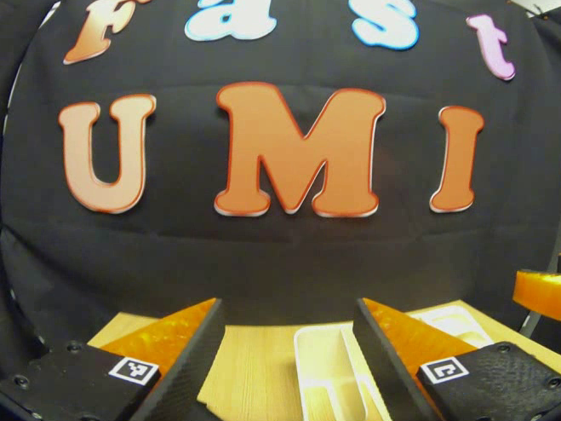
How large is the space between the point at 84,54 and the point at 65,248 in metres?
0.612

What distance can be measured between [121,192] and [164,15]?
50.8 centimetres

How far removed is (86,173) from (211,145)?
347mm

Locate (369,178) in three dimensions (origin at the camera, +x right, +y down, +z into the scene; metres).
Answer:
(0.195, -0.077, 0.571)

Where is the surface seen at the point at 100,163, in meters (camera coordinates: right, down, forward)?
(-0.437, -0.119, 0.548)

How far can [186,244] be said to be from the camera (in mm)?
608

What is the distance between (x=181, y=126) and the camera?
0.529 metres

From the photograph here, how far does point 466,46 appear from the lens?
19.00 inches

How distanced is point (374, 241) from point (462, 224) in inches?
10.33

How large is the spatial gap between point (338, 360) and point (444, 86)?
0.724 meters

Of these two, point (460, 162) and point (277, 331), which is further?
point (277, 331)

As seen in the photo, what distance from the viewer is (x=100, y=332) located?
1.901 ft

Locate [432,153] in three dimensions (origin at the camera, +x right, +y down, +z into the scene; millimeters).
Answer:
(365, -147, 565)

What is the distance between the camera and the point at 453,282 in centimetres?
68.6

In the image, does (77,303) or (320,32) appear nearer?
(320,32)

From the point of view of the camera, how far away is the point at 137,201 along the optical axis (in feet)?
1.887

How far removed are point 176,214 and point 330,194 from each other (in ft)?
1.135

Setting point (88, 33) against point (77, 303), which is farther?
point (77, 303)

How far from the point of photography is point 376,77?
1.690 feet

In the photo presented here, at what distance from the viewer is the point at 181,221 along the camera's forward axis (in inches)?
23.21

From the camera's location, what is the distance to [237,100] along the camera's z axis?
511 millimetres
